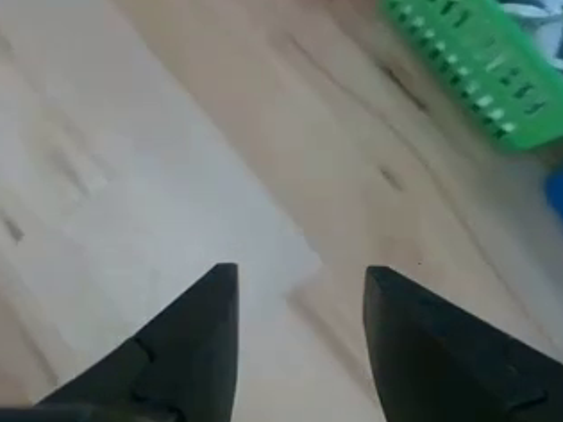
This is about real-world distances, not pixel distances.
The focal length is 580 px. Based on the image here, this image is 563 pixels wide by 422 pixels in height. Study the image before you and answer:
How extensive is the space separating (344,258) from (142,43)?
4.50 inches

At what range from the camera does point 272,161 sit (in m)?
0.22

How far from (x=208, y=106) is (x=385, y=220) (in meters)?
0.08

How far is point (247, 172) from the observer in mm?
219

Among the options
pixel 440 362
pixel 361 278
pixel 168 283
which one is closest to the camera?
pixel 440 362

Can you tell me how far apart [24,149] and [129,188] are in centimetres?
3.9

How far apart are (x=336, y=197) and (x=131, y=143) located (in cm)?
8.1

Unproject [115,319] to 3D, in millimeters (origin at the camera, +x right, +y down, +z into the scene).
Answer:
(-55, 36, 191)

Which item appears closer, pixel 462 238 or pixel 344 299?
pixel 344 299

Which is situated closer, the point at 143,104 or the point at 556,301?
the point at 143,104

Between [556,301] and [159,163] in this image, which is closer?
[159,163]

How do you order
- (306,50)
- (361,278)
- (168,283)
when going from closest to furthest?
(168,283) → (361,278) → (306,50)

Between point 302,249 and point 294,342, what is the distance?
0.111 feet

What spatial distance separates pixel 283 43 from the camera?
0.793 ft

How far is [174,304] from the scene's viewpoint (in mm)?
87

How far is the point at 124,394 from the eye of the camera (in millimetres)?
60

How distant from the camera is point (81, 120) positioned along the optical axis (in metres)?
0.21

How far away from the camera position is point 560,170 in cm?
25.9

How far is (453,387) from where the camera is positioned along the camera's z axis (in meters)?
0.07

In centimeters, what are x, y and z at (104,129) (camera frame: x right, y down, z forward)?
(-6.5, -3.0, 20.9)

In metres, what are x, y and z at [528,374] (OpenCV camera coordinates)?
(0.028, 0.018, 0.067)

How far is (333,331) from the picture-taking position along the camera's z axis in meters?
0.21

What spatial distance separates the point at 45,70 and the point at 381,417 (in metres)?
0.17
